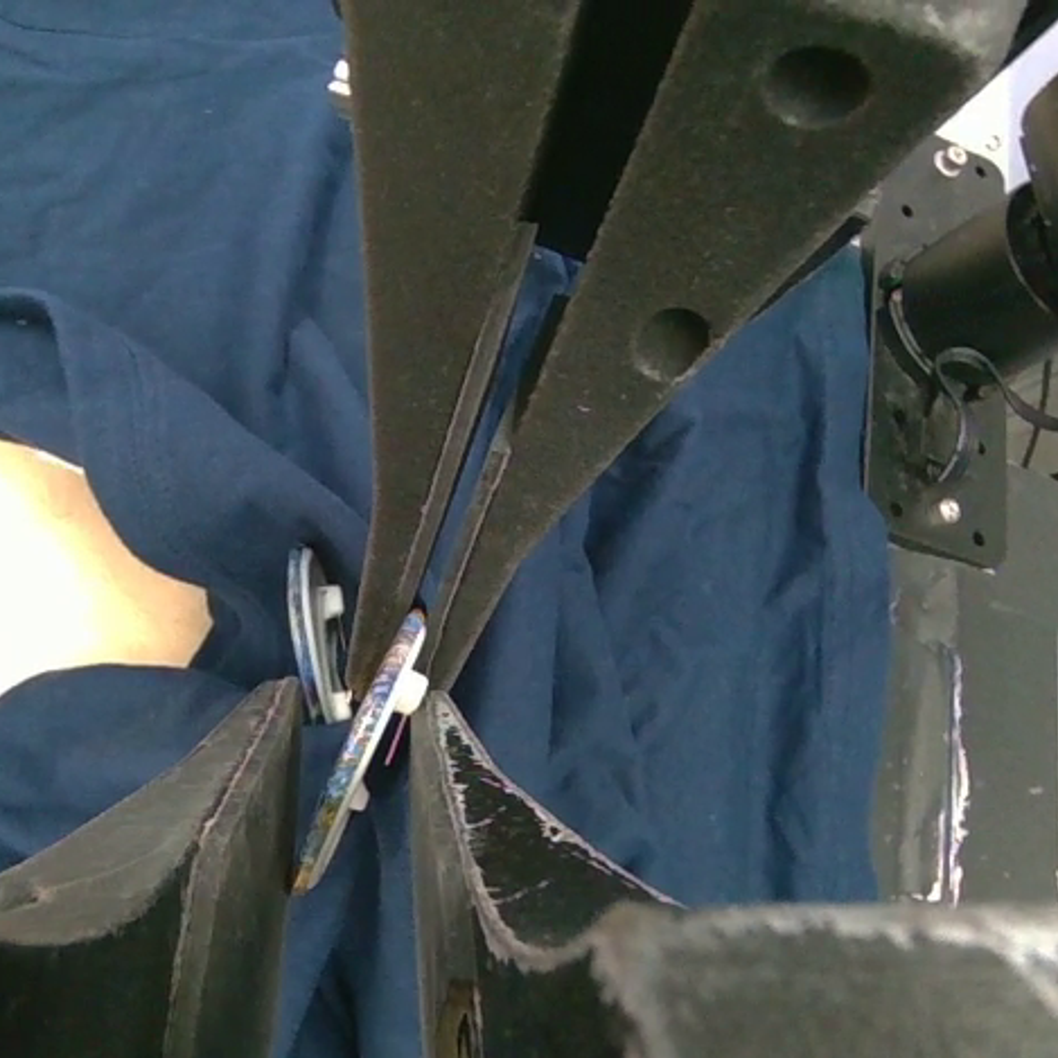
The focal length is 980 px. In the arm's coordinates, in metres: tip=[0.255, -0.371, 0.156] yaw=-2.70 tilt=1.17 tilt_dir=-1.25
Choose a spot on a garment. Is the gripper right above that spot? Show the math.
Garment: pixel (28, 237)
Spot straight below the gripper: (355, 706)
Error right in the picture ≈ -0.075 m
Error up in the picture ≈ 0.159 m
Picture right, in the arm's axes = (cos(yaw), sin(yaw)) = (cos(-2.70), sin(-2.70)) = (-0.904, -0.427)
Picture up, in the arm's axes = (-sin(yaw), cos(yaw)) = (0.427, -0.904)
Move = error right × picture right + error up × picture up = -0.075 × (-0.904, -0.427) + 0.159 × (0.427, -0.904) = (0.136, -0.112) m
New position = tip + move = (0.255, -0.371) + (0.136, -0.112) = (0.391, -0.483) m
Length of the move = √(0.136² + (-0.112)²) = 0.176 m
Lined up (within 0.02 m)? 0.176 ≥ 0.02, so no
